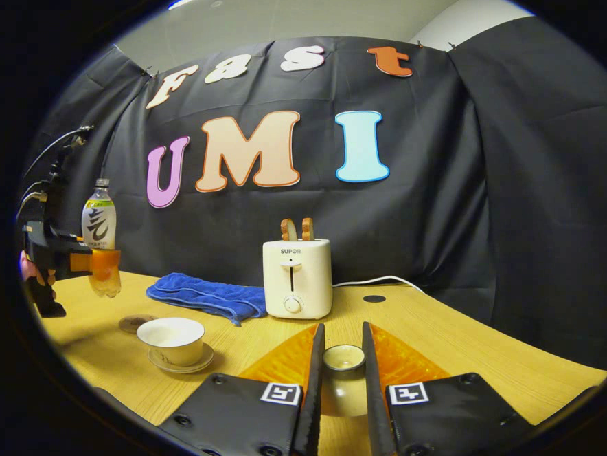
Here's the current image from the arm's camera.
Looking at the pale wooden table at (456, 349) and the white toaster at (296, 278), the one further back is the white toaster.
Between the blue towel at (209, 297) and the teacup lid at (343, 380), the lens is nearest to the teacup lid.
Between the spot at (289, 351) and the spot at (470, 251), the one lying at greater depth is the spot at (470, 251).
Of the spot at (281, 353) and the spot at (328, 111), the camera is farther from the spot at (328, 111).
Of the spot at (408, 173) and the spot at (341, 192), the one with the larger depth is the spot at (341, 192).
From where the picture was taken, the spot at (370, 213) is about 652 mm away.
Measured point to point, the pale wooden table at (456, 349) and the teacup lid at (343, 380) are 241 mm apart.
